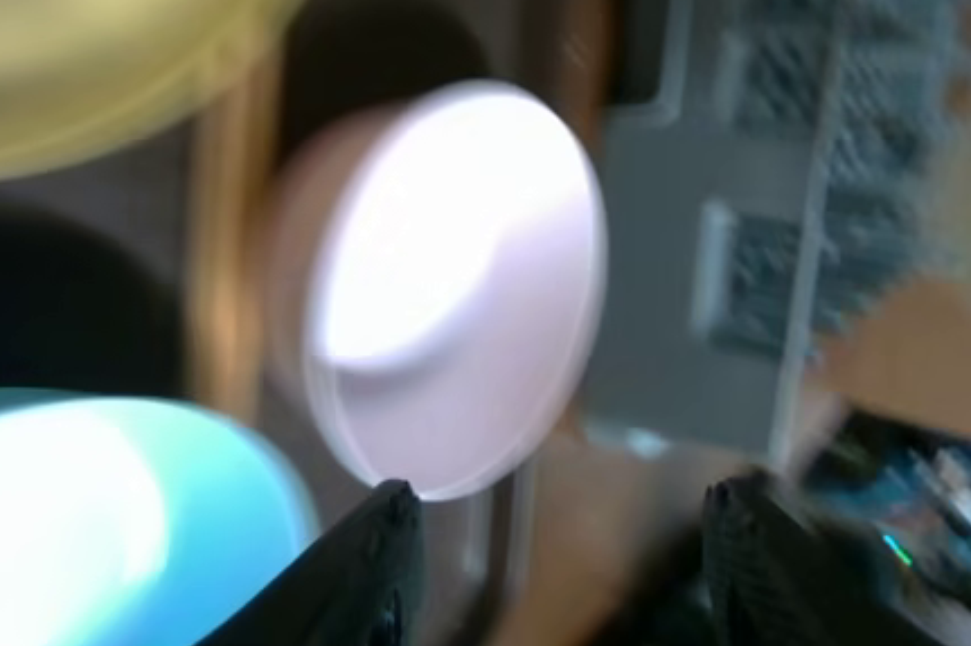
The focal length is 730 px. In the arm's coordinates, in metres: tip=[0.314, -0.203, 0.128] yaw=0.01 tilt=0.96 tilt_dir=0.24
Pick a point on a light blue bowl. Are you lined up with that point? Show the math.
Light blue bowl: pixel (64, 525)
Where the gripper would land, going straight down: (91, 309)
Gap right in the image ≈ -0.013 m
Gap up in the image ≈ -0.050 m
Image right, in the arm's axes = (cos(yaw), sin(yaw)) = (cos(0.01), sin(0.01)) = (1.000, 0.010)
Image up, in the arm's axes = (-sin(yaw), cos(yaw)) = (-0.010, 1.000)
Move = gap right × image right + gap up × image up = -0.013 × (1.000, 0.010) + (-0.050) × (-0.010, 1.000) = (-0.012, -0.050) m
Goal = tip + move = (0.314, -0.203) + (-0.012, -0.050) = (0.302, -0.253) m
Distance to move = √((-0.012)² + (-0.050)²) = 0.051 m
Lined up (within 0.02 m)? 0.051 ≥ 0.02, so no
